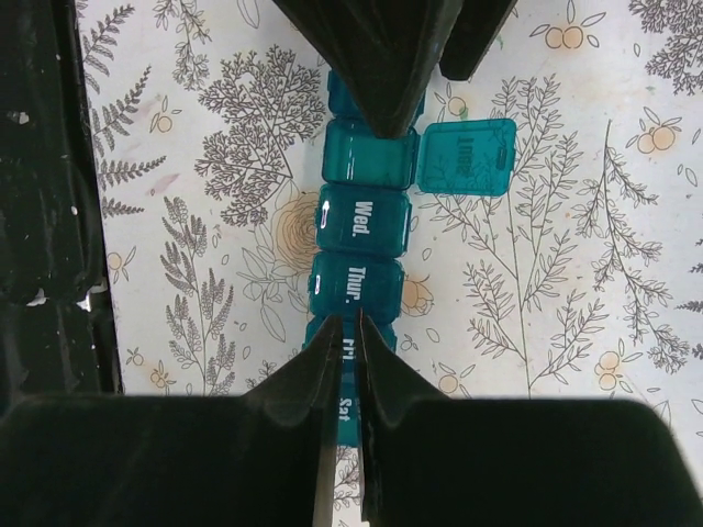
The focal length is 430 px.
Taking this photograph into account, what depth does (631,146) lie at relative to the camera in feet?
0.634

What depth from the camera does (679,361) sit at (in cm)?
20.1

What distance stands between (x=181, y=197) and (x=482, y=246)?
147mm

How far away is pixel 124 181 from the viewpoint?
0.212 m

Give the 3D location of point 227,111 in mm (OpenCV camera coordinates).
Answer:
(-59, -75, 205)

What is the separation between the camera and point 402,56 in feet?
0.402

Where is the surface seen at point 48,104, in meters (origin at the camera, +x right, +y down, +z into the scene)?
(-0.152, -0.082, 0.214)

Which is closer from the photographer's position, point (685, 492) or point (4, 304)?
point (685, 492)

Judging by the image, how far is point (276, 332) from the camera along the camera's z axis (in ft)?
0.703

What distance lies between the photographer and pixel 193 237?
0.212 meters

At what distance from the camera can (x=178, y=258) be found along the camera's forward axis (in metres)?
0.214

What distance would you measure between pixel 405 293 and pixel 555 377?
0.082 metres

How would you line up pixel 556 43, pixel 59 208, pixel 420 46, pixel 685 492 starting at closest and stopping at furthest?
pixel 685 492 → pixel 420 46 → pixel 556 43 → pixel 59 208

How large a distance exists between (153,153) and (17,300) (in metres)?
0.109

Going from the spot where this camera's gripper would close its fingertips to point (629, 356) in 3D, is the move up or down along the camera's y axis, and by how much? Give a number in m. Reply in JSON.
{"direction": "down", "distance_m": 0.023}

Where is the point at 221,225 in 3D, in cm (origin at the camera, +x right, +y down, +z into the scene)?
(-6.4, -2.1, 21.1)

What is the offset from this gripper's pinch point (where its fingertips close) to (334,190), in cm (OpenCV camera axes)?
(-0.6, -5.2, 3.4)

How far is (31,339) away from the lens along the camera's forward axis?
22.7 cm

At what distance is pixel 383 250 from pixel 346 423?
78 millimetres

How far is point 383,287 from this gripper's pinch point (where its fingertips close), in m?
0.040

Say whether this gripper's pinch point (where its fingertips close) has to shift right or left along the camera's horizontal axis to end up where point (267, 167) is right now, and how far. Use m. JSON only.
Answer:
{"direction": "left", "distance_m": 0.039}

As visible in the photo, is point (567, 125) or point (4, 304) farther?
point (4, 304)

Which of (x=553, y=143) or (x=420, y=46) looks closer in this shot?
(x=420, y=46)

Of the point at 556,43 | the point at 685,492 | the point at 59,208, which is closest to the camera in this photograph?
the point at 685,492

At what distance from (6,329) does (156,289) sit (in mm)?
89

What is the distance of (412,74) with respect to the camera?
125 mm

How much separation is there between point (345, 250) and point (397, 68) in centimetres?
7.9
